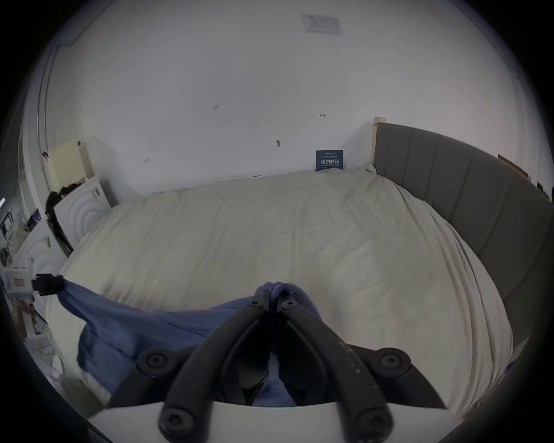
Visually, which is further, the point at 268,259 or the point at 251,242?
the point at 251,242

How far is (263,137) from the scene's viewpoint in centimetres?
88.9

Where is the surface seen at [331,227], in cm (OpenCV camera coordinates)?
(16.2, 1.5, 46.9)

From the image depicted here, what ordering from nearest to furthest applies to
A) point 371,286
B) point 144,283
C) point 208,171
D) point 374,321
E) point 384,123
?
point 374,321
point 371,286
point 144,283
point 384,123
point 208,171

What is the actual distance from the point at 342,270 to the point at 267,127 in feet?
2.828

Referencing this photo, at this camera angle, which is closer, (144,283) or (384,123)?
(144,283)

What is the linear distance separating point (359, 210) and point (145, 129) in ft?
4.535

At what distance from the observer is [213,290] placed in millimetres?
340

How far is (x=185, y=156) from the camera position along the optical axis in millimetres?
931

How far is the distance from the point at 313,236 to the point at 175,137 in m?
1.052

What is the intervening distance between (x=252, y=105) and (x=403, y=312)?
108.1 cm

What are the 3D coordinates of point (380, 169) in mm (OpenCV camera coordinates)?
(578, -293, 772)

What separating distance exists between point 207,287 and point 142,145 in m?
1.209

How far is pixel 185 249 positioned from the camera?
18.16 inches

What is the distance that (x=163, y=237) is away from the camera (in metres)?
0.525

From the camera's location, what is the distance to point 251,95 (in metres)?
0.741

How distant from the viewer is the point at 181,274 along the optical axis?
380mm

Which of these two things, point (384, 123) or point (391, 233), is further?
point (384, 123)

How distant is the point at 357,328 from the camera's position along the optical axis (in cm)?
23.6

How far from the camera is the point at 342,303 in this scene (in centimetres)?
28.2

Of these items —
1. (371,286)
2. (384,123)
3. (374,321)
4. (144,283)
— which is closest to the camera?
(374,321)

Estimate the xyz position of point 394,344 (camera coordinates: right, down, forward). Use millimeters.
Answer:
(211, 220, 187)

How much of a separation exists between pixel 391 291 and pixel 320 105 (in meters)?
0.959
